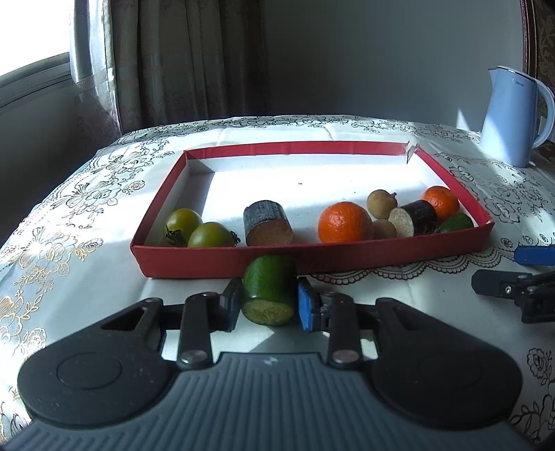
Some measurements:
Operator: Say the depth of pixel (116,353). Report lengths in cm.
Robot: Roughly 5.4 centimetres
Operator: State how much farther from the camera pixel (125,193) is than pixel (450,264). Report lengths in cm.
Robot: Roughly 11.4 centimetres
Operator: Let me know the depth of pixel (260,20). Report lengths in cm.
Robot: Roughly 97.9 centimetres
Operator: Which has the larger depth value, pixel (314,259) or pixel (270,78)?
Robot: Pixel (270,78)
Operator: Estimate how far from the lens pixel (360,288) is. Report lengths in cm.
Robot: Roughly 17.2 centimetres
